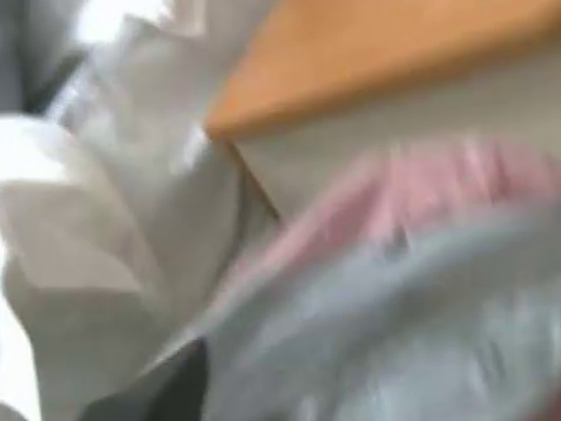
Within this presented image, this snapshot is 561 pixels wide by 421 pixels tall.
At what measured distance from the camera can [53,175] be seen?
0.49 m

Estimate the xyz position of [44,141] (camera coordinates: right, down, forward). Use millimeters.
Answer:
(-201, -43, 562)

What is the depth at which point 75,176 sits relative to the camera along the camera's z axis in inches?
19.98

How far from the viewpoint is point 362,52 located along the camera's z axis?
466mm

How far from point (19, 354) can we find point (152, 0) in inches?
14.05

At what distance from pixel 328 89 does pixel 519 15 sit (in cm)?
15.9

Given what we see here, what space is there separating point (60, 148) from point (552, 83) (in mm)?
406

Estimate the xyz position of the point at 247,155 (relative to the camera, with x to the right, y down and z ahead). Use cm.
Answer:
(-3.0, -3.9, 62.0)

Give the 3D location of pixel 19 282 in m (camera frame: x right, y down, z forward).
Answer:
(-0.169, 0.036, 0.421)

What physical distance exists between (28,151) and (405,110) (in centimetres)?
31.0

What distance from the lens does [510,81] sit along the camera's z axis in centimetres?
38.8

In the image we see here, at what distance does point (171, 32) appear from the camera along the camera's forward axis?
2.267 ft

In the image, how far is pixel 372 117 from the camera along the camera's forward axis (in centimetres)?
48.1

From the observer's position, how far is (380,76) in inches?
16.99

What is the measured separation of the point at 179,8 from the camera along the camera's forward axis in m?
0.69

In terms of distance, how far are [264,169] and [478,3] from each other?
0.891 ft

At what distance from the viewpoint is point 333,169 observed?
0.55 m

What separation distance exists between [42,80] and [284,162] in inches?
13.45
